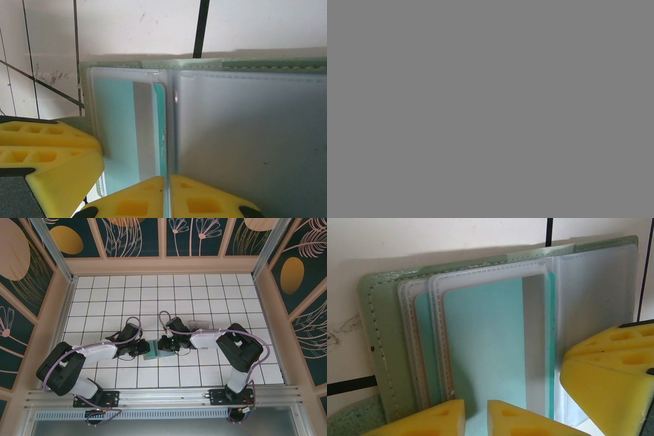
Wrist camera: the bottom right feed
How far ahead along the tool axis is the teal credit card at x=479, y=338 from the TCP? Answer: 1.4 centimeters.
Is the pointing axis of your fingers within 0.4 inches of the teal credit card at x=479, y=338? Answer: No.
